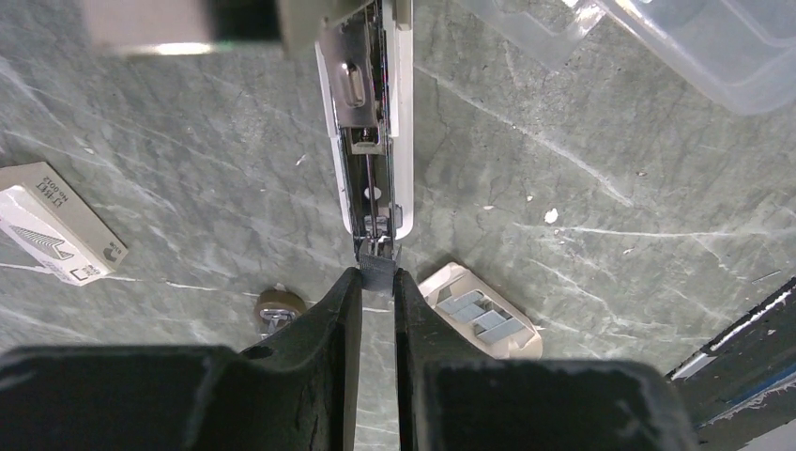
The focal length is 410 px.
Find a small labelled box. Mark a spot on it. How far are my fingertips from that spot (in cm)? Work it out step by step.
Where the fingertips would meet: pixel (380, 275), depth ~ 14.9 cm
Small labelled box: pixel (51, 223), depth ~ 16.6 cm
Ahead = object depth - fingertip depth = 16.6 - 14.9 = 1.7 cm
Right of the fingertips ~ -13.7 cm
Down from the fingertips ~ -2.0 cm
Distance = sqrt(ahead**2 + right**2 + down**2) = sqrt(1.7**2 + (-13.7)**2 + (-2.0)**2) = 13.9 cm
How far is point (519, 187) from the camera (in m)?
0.168
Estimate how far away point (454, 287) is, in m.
0.200
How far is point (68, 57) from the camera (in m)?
0.137
